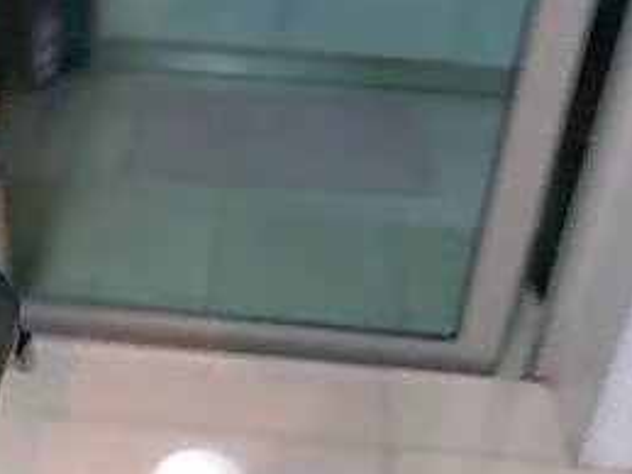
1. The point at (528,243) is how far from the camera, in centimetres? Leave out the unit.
103.2
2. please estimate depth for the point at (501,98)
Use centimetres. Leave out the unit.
97.8
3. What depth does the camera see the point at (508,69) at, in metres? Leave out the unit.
0.963
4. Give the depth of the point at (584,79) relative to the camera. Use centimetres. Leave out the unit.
94.8
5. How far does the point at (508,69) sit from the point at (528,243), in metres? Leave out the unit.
0.184
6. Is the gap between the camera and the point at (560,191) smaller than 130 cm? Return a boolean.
true
